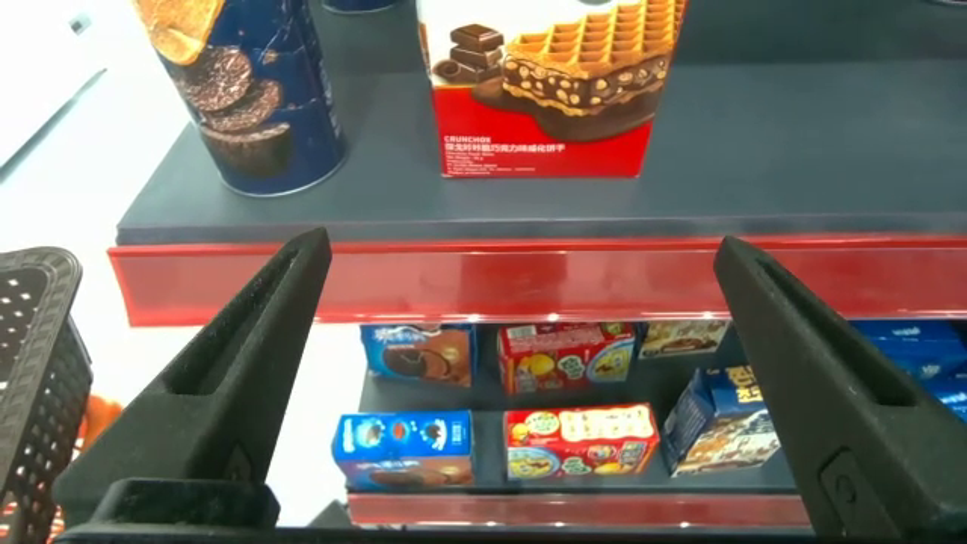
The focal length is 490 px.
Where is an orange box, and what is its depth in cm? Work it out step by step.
Location: (565, 440)
Edges: (507, 446), (658, 437)
Apparent size = sqrt((658 - 507)**2 + (446 - 437)**2) = 151 px
True size ~ 15.1 cm
Distance = focal length * true size / apparent size = 490 * 15.1 / 151 = 49.0 cm
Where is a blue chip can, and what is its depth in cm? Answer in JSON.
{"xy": [236, 46], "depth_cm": 18.3}
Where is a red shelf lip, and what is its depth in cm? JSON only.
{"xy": [881, 274], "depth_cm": 20.9}
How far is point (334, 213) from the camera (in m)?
0.221
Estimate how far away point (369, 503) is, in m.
0.527
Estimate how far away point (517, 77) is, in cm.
19.7
